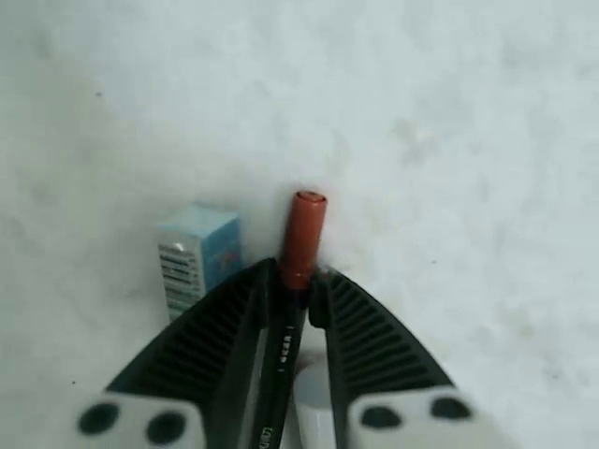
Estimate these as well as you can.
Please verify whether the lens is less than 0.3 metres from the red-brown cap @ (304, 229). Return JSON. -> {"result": true}
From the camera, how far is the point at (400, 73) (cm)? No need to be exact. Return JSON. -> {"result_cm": 12}
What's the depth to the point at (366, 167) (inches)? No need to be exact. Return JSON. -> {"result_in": 5}
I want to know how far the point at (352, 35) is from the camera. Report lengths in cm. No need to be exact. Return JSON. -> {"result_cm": 12}
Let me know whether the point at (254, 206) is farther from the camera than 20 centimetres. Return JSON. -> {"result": false}
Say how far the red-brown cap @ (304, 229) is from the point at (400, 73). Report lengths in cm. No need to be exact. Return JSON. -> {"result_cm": 5}
